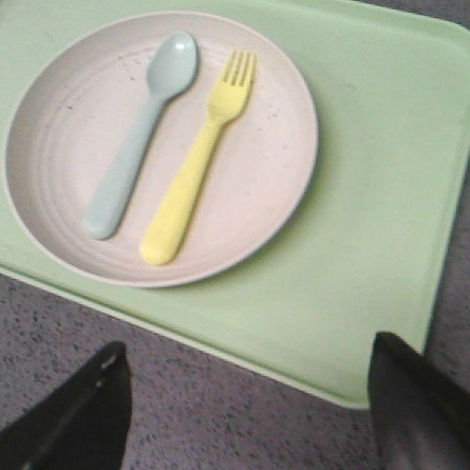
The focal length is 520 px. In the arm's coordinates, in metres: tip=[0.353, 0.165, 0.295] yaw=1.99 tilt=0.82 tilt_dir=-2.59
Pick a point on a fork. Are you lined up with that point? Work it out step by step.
Fork: pixel (167, 229)
Spot straight below the gripper: (305, 440)
Offset right in the picture ≈ -0.075 m
Offset up in the picture ≈ 0.119 m
Picture right, in the arm's axes = (cos(yaw), sin(yaw)) = (cos(1.99), sin(1.99)) = (-0.407, 0.913)
Picture up, in the arm's axes = (-sin(yaw), cos(yaw)) = (-0.913, -0.407)
Move = offset right * picture right + offset up * picture up = -0.075 * (-0.407, 0.913) + 0.119 * (-0.913, -0.407) = (-0.078, -0.117) m
New position = tip + move = (0.353, 0.165) + (-0.078, -0.117) = (0.275, 0.048) m
Distance to move = sqrt((-0.078)^2 + (-0.117)^2) = 0.141 m
Lined up (within 0.02 m)? 0.141 >= 0.02, so no
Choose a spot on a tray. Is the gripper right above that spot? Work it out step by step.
Tray: pixel (350, 271)
Spot straight below the gripper: (305, 440)
Offset right in the picture ≈ 0.032 m
Offset up in the picture ≈ 0.091 m
Picture right, in the arm's axes = (cos(yaw), sin(yaw)) = (cos(1.99), sin(1.99)) = (-0.407, 0.913)
Picture up, in the arm's axes = (-sin(yaw), cos(yaw)) = (-0.913, -0.407)
Move = offset right * picture right + offset up * picture up = 0.032 * (-0.407, 0.913) + 0.091 * (-0.913, -0.407) = (-0.096, -0.008) m
New position = tip + move = (0.353, 0.165) + (-0.096, -0.008) = (0.257, 0.157) m
Distance to move = sqrt((-0.096)^2 + (-0.008)^2) = 0.096 m
Lined up (within 0.02 m)? 0.096 >= 0.02, so no
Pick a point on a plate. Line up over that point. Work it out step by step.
Plate: pixel (73, 116)
Spot straight below the gripper: (305, 440)
Offset right in the picture ≈ -0.147 m
Offset up in the picture ≈ 0.211 m
Picture right, in the arm's axes = (cos(yaw), sin(yaw)) = (cos(1.99), sin(1.99)) = (-0.407, 0.913)
Picture up, in the arm's axes = (-sin(yaw), cos(yaw)) = (-0.913, -0.407)
Move = offset right * picture right + offset up * picture up = -0.147 * (-0.407, 0.913) + 0.211 * (-0.913, -0.407) = (-0.133, -0.220) m
New position = tip + move = (0.353, 0.165) + (-0.133, -0.220) = (0.220, -0.055) m
Distance to move = sqrt((-0.133)^2 + (-0.220)^2) = 0.257 m
Lined up to begin with (within 0.02 m)? 0.257 >= 0.02, so no
